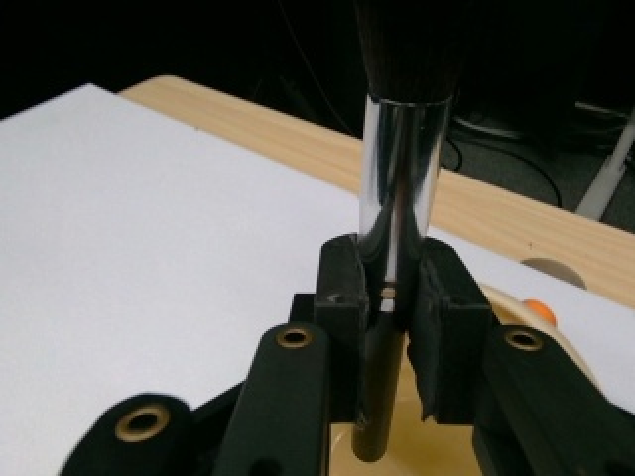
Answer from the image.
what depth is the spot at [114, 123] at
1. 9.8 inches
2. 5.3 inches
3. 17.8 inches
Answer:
3
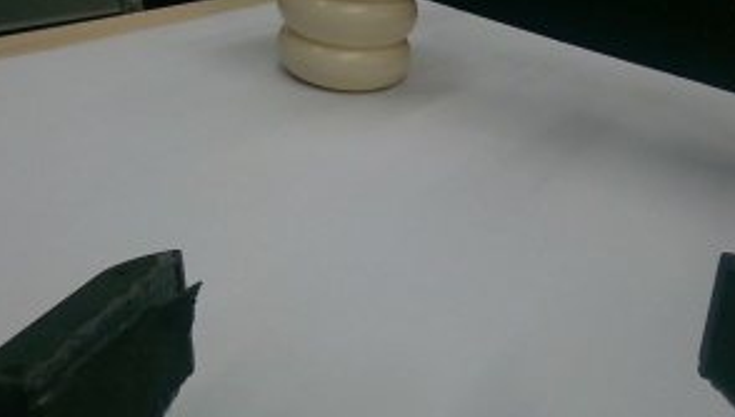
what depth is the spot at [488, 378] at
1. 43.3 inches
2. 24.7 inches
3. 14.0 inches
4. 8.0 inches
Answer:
4
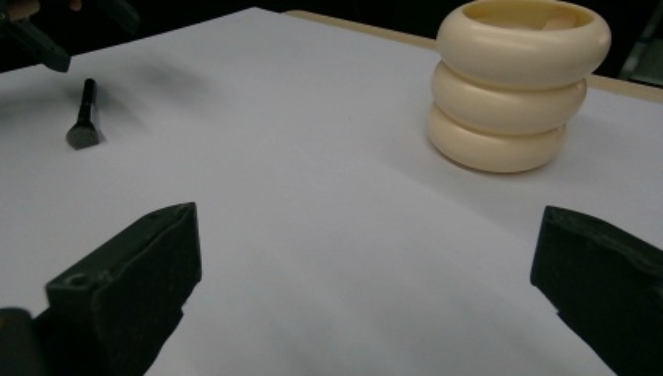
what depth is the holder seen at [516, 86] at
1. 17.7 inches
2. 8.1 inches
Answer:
2
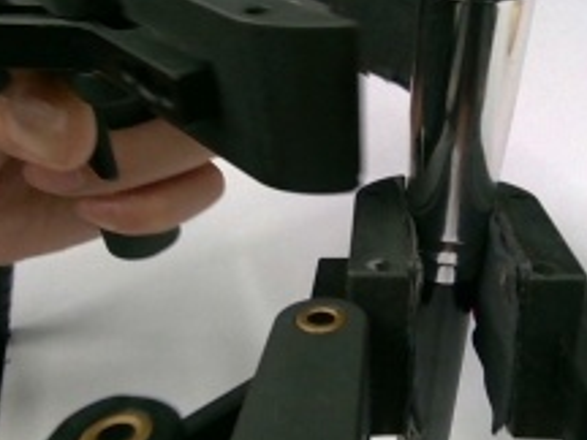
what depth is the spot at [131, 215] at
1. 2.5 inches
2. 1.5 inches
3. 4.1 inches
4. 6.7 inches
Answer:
4
